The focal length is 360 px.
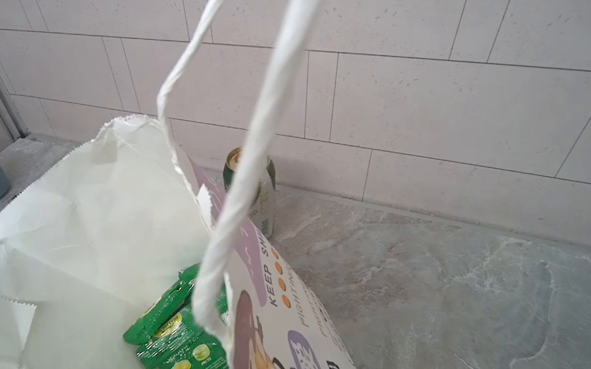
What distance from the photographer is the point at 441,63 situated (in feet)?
1.492

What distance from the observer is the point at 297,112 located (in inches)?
21.14

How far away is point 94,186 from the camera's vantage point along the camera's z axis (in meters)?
0.219

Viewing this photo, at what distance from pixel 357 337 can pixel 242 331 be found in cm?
33.3

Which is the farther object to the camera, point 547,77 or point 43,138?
point 43,138

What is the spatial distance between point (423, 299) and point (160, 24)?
0.489 metres

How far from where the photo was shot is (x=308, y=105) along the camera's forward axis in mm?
526

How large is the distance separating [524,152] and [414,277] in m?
0.193

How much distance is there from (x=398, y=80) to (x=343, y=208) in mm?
178

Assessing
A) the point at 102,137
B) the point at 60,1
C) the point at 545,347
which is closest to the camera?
the point at 102,137

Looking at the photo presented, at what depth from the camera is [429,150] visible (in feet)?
1.706

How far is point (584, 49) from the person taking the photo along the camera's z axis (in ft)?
1.366

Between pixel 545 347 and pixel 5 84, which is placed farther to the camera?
pixel 5 84

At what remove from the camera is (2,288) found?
0.685 ft

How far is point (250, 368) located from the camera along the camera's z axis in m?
0.095

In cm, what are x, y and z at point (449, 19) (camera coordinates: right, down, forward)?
(15.7, -16.2, 42.8)

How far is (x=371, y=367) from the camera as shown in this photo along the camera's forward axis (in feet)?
1.246

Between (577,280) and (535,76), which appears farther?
(577,280)

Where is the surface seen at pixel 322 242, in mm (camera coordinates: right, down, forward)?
(31, 77, 499)

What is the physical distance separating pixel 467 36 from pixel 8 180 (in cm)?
72.6

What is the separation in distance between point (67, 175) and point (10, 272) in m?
0.079

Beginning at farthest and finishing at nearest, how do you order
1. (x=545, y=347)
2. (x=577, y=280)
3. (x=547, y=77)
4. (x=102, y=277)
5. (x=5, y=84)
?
(x=5, y=84)
(x=577, y=280)
(x=547, y=77)
(x=545, y=347)
(x=102, y=277)

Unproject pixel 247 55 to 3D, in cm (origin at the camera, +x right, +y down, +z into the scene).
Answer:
(-7.1, -16.3, 50.5)
